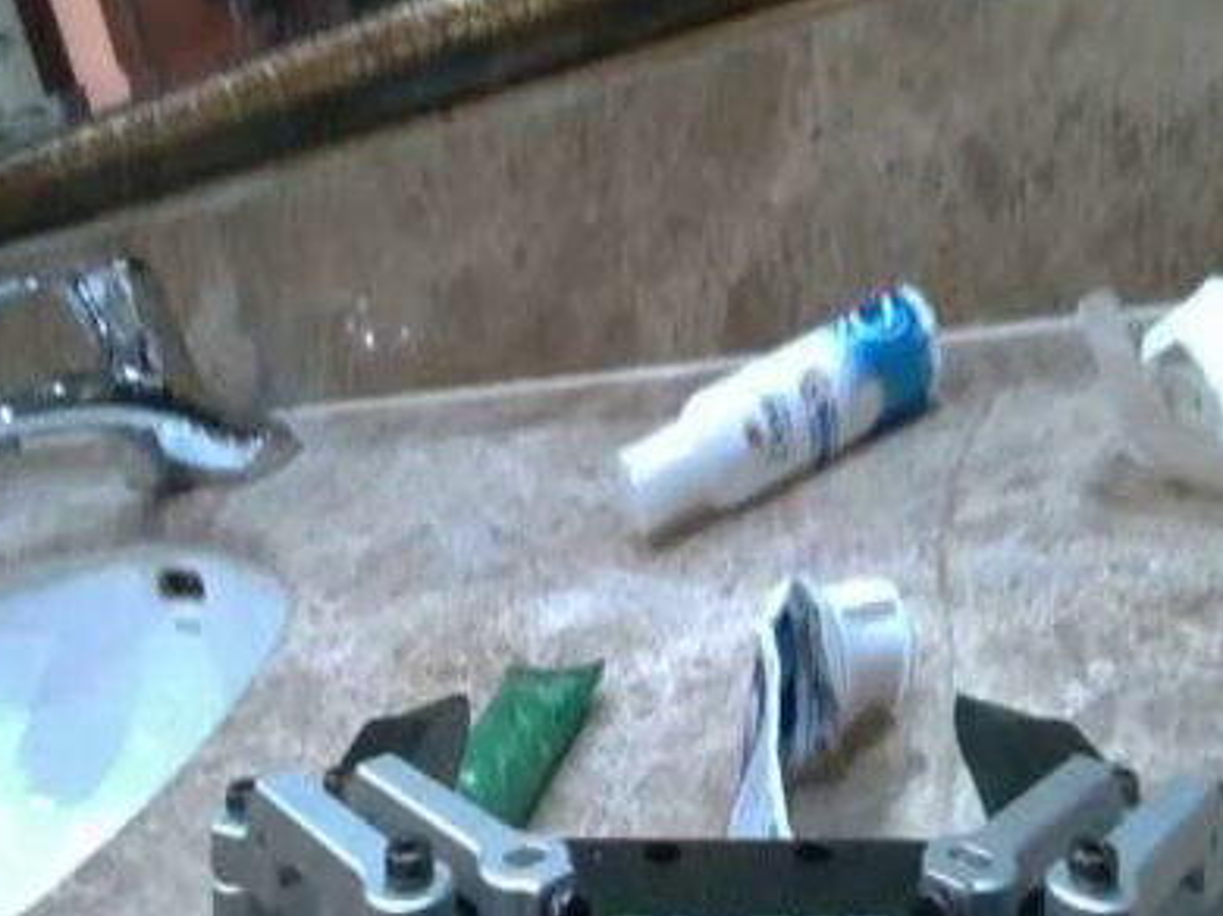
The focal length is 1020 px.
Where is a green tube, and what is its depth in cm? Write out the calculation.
Location: (537, 710)
Edges: (490, 706), (566, 750)
Span in the image = sqrt((566 - 490)^2 + (750 - 706)^2) = 88 px
Physical span: about 2.6 cm
Depth = focal length * physical span / span in the image = 1020 * 2.6 / 88 = 30.1 cm
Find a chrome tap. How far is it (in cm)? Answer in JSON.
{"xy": [145, 396], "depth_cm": 61.9}
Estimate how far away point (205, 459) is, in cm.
62.8
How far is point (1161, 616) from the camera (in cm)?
29.5
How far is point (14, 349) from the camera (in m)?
0.856
